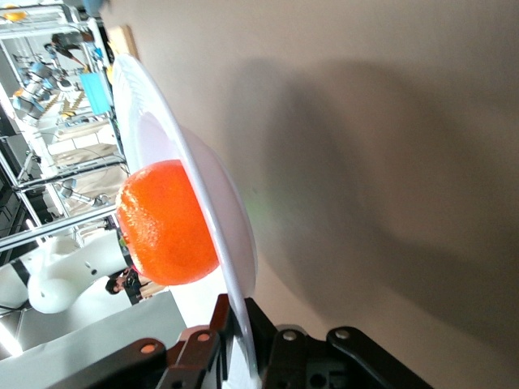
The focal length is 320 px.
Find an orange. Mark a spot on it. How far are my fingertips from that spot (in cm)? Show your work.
Where the fingertips would meet: at (240, 310), depth ≈ 16.4 cm
Orange: at (166, 235), depth ≈ 15.3 cm
Forward = object depth - fingertip depth = 15.3 - 16.4 = -1.1 cm
Right of the fingertips ≈ -3.6 cm
Down from the fingertips ≈ -4.0 cm
Straight-line distance = sqrt(forward^2 + right^2 + down^2) = sqrt((-1.1)^2 + (-3.6)^2 + (-4.0)^2) = 5.5 cm
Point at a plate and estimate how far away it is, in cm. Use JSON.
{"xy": [152, 135], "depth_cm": 22.3}
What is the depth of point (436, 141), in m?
0.126
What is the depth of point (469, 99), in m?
0.110
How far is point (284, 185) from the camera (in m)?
0.263
